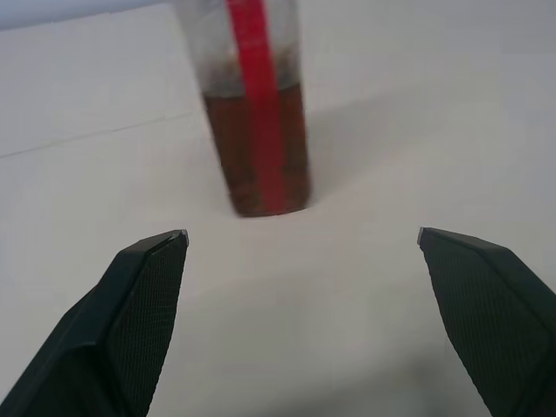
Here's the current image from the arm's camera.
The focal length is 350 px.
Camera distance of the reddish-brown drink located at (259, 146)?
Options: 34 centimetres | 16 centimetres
16 centimetres
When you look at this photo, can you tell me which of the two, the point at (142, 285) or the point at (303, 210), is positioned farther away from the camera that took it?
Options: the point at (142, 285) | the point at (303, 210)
the point at (303, 210)
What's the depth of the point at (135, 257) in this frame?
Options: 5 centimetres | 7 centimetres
7 centimetres
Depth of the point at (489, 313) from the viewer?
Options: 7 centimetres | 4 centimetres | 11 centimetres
7 centimetres
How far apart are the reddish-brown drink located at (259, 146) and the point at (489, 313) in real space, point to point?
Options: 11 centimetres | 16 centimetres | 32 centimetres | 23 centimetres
11 centimetres
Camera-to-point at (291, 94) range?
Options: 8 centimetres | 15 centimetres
15 centimetres
